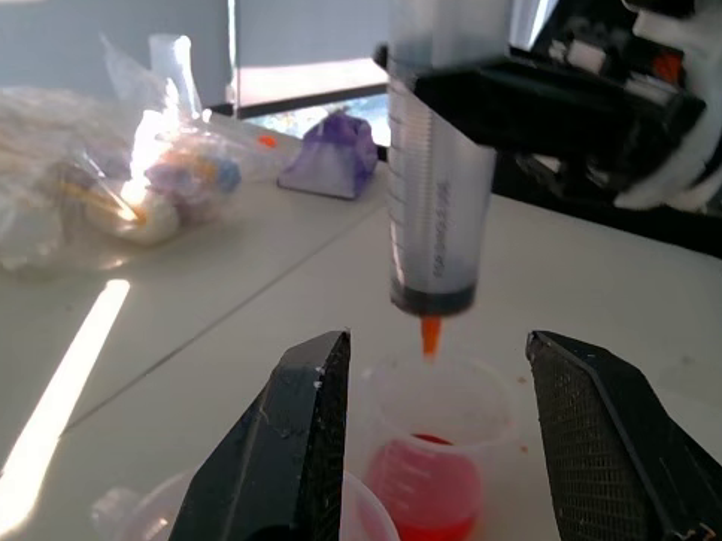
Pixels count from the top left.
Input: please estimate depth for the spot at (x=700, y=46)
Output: 21.7 cm
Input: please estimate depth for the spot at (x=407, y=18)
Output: 19.6 cm
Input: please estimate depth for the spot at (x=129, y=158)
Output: 55.5 cm
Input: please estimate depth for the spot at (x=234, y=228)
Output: 60.9 cm
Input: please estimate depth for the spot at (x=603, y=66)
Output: 22.2 cm
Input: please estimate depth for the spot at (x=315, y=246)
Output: 59.3 cm
